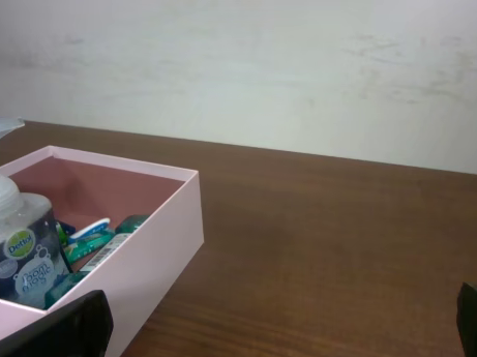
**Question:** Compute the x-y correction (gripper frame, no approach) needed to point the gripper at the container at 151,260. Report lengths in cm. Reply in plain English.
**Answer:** Move 10.3 cm to the left and 10.6 cm down.

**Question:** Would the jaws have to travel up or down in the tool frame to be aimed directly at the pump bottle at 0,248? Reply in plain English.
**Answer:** Go down.

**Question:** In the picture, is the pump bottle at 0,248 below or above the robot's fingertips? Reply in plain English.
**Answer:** In the picture, the pump bottle at 0,248 is above the robot's fingertips.

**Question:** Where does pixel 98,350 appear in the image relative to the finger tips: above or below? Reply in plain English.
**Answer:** In the image, pixel 98,350 is below the finger tips.

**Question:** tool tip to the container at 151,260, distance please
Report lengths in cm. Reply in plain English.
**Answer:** Close to 21.8 cm.

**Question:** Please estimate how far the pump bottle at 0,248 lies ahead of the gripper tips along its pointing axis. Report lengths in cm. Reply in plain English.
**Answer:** Roughly 12.8 cm ahead of the tips.

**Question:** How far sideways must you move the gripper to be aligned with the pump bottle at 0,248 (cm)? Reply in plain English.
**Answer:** Just about 19.9 cm to the left.

